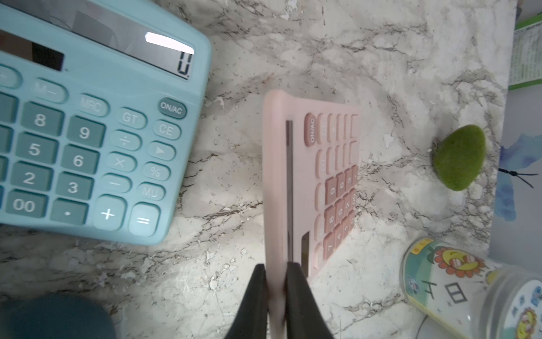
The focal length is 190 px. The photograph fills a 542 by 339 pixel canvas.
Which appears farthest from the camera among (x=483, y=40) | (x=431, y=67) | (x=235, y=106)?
(x=483, y=40)

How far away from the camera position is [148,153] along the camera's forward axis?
0.413 ft

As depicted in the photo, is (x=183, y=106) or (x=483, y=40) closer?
(x=183, y=106)

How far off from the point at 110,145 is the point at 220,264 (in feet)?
0.388

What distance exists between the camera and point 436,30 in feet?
0.756

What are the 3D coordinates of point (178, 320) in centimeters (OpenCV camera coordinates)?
(-8.0, 12.0, 16.0)

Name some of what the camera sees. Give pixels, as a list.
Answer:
- pink calculator (293, 176)

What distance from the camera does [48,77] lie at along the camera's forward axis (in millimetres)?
104

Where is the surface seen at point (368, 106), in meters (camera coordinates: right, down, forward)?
(0.104, -0.063, 0.206)

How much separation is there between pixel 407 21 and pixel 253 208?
26.1 cm

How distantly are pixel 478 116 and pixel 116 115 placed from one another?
0.410m

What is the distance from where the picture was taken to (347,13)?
7.60 inches

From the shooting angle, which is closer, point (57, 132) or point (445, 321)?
point (57, 132)

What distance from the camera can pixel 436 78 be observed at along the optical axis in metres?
0.234

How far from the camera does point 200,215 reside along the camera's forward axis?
16.0 centimetres

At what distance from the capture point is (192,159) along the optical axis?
156 millimetres

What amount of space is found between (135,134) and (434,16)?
34.0 centimetres

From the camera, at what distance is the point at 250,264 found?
0.576 ft
